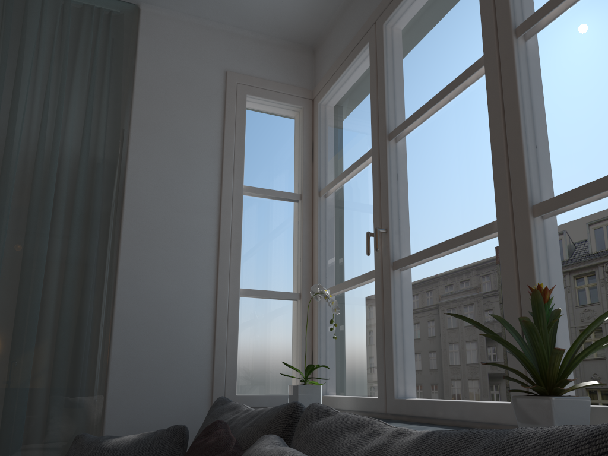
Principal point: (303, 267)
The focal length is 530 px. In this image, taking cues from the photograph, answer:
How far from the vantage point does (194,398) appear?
7.71 ft

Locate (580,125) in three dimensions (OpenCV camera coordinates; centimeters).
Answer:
(1229, -631, 2334)

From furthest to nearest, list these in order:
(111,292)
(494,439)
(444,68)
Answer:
(444,68) > (111,292) > (494,439)

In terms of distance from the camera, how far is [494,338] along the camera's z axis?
39.4 inches

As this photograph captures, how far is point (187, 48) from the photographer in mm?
2691

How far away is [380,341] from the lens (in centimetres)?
200

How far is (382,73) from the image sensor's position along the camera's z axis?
2186 mm

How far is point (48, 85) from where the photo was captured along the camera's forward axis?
7.84 feet

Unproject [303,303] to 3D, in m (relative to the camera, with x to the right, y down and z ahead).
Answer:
(0.00, 0.18, 2.64)

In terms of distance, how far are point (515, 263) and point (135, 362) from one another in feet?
5.35

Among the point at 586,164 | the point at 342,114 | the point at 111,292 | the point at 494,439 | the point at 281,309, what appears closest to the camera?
the point at 494,439

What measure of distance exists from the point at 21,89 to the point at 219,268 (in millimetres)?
1183

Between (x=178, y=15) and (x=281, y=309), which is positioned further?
(x=281, y=309)

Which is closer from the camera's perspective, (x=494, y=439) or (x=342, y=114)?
(x=494, y=439)

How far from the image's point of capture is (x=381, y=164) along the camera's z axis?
2.12m

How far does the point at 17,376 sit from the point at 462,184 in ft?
85.7

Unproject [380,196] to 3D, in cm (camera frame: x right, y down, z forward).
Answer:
(31, -29, 211)

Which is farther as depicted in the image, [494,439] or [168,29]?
[168,29]

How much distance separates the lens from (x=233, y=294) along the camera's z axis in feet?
8.23

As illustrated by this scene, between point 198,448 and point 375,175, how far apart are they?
1.29 metres

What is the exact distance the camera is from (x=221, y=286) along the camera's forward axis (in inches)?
98.0

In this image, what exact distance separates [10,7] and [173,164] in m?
1.00

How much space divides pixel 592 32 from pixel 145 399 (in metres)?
25.8
